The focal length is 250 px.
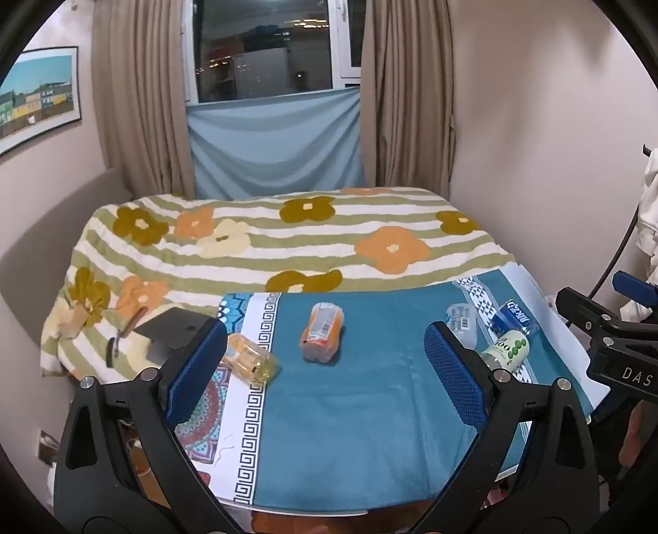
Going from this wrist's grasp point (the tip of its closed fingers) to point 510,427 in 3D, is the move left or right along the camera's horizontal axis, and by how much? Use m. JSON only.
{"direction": "right", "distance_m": 0.051}

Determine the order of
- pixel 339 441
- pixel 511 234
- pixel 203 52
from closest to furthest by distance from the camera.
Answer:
pixel 339 441 < pixel 511 234 < pixel 203 52

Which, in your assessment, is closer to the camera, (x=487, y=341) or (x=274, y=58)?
(x=487, y=341)

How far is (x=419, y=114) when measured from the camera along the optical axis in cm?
128.5

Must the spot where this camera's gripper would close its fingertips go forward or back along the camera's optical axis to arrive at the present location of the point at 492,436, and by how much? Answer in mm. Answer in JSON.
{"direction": "back", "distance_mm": 88}

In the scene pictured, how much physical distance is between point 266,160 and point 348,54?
33.74 inches

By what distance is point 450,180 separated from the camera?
4.690 ft

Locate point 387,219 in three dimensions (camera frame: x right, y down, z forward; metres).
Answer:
(0.268, -0.148, 1.097)

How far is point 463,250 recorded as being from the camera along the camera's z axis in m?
0.867

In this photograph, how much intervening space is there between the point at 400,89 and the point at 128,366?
1738 millimetres

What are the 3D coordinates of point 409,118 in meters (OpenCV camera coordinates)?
(0.489, -0.796, 1.301)

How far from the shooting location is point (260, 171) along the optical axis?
5.013 ft

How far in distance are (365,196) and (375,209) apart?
14.4 centimetres

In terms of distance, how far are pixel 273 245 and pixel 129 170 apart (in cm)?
115.2

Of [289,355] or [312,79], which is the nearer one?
[289,355]

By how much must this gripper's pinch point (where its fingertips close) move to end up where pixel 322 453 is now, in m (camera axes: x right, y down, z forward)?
(-0.006, 0.231, 0.128)

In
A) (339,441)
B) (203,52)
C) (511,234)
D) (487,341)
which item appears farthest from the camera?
(203,52)

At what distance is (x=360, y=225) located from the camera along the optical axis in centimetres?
106.6

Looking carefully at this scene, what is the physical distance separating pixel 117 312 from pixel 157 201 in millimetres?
780

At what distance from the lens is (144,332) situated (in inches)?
20.54

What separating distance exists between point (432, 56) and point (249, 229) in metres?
1.414

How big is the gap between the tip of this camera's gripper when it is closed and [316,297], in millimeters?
384

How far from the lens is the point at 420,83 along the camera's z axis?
3.816 feet

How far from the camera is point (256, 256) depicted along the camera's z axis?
0.935m

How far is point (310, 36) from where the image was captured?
111.4cm

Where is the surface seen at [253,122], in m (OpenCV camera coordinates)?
(-0.442, -0.789, 1.348)
